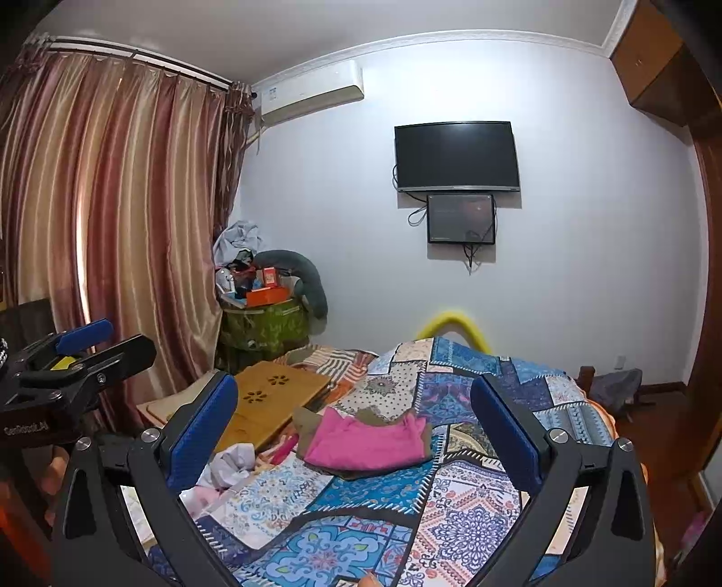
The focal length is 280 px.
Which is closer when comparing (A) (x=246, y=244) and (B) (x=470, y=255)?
(B) (x=470, y=255)

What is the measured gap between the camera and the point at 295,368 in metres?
1.054

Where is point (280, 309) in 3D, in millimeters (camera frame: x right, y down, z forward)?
(-451, 63, 1710)

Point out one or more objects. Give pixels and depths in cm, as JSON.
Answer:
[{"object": "wooden lap tray", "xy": [271, 397], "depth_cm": 84.1}]

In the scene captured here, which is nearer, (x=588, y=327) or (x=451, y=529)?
(x=451, y=529)

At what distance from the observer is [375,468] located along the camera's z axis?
1.545ft

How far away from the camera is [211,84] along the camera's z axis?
155.6cm

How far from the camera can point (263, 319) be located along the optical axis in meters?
1.631

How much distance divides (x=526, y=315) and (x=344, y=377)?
1.139 metres

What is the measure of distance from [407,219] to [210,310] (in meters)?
1.414

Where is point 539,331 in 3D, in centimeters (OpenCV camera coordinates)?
(113.5, 19.2, 141.2)

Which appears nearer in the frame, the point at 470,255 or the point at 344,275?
the point at 470,255

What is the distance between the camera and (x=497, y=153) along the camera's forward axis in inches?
50.31

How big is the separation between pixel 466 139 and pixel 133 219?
2.011 metres

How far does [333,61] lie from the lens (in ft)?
5.047

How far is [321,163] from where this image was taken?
1.805 metres

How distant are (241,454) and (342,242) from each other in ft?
4.941

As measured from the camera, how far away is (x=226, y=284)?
1.834m
